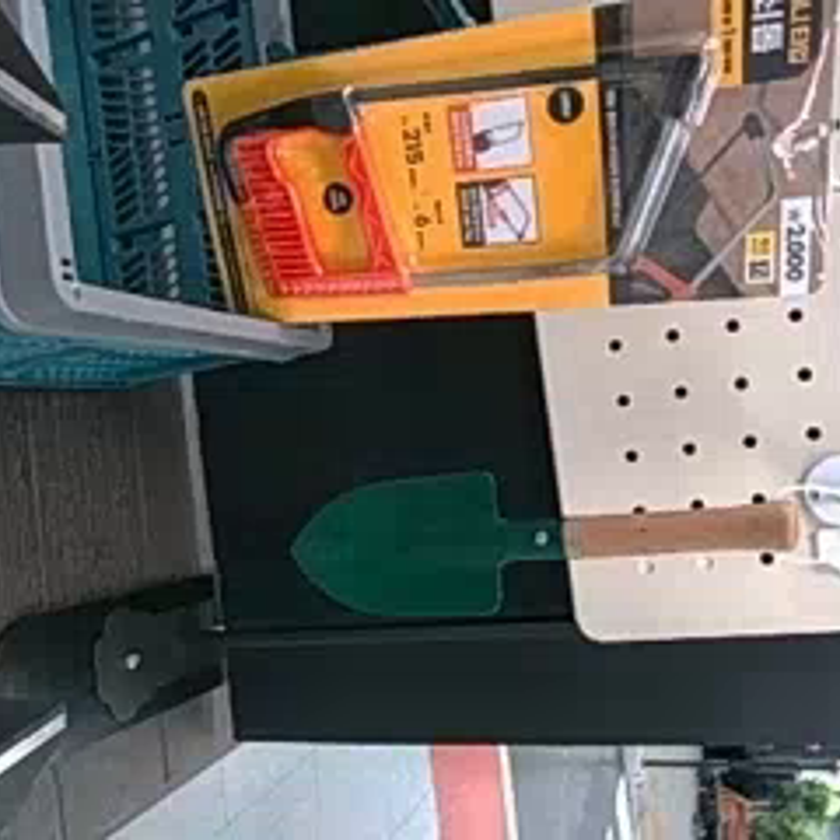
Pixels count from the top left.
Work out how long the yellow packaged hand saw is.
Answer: 8.0 inches
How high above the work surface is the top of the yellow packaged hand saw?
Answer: 14.7 inches
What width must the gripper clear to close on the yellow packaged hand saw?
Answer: 3.3 inches
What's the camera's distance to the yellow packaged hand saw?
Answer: 13.0 inches
